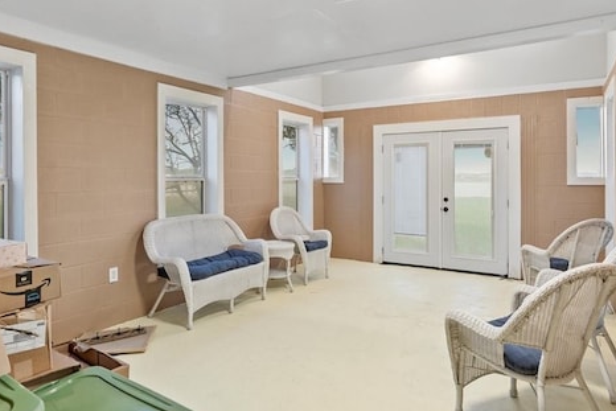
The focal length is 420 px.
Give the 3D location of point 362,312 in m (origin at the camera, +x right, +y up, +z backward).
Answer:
(0.52, -1.02, -4.05)

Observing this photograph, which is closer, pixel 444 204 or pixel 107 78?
pixel 107 78

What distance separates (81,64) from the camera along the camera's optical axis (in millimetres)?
3342

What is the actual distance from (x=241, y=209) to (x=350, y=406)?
10.2 feet

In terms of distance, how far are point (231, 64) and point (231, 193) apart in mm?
1498

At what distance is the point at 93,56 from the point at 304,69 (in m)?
1.92

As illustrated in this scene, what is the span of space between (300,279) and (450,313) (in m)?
3.36

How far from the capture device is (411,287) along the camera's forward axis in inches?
196

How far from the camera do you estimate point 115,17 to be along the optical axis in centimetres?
292

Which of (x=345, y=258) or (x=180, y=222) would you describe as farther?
(x=345, y=258)

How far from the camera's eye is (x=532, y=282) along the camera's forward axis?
391 centimetres

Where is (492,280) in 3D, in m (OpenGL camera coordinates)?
(2.28, -0.93, -5.26)

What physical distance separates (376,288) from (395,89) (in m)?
2.93

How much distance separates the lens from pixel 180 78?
4.22 m

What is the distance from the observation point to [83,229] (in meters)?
3.42

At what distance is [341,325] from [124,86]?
9.35 feet

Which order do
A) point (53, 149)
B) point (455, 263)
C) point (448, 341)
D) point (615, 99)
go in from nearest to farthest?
point (448, 341)
point (53, 149)
point (615, 99)
point (455, 263)

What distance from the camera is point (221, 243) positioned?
4522 millimetres

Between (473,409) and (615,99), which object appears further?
(615,99)

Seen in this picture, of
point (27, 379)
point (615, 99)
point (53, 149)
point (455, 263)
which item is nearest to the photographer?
point (27, 379)

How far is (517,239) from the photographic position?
5346 mm

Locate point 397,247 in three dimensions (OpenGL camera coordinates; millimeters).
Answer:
(1324, -625, -6279)

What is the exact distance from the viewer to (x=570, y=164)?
16.4 feet
